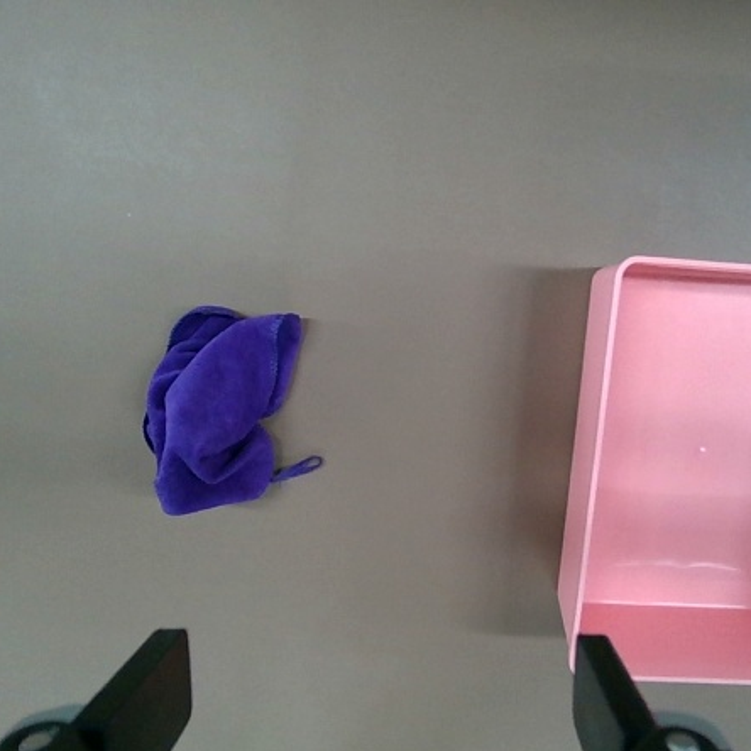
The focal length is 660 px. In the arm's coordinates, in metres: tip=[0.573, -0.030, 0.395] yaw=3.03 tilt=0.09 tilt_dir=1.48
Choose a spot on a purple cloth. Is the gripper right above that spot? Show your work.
Purple cloth: pixel (222, 376)
Going straight down, the gripper lands at: (413, 383)
Offset right in the image ≈ -0.144 m
Offset up in the image ≈ 0.017 m
Image right, in the arm's axes = (cos(yaw), sin(yaw)) = (cos(3.03), sin(3.03)) = (-0.994, 0.111)
Image up, in the arm's axes = (-sin(yaw), cos(yaw)) = (-0.111, -0.994)
Move = offset right · image right + offset up · image up = -0.144 · (-0.994, 0.111) + 0.017 · (-0.111, -0.994) = (0.141, -0.033) m
Target = tip + move = (0.573, -0.030) + (0.141, -0.033) = (0.714, -0.063) m
Distance to move = √(0.141² + (-0.033)²) = 0.145 m
Lined up (within 0.02 m)? 0.145 ≥ 0.02, so no
